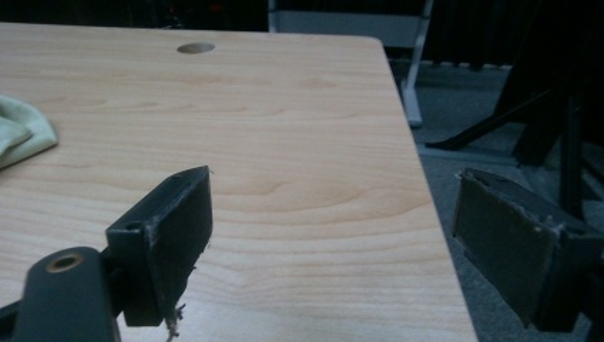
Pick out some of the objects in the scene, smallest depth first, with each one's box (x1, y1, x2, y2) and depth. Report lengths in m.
1. pale green cloth: [0, 95, 57, 168]; 0.215 m
2. black metal stand: [426, 0, 604, 218]; 1.086 m
3. white metal stand: [268, 0, 433, 127]; 1.392 m

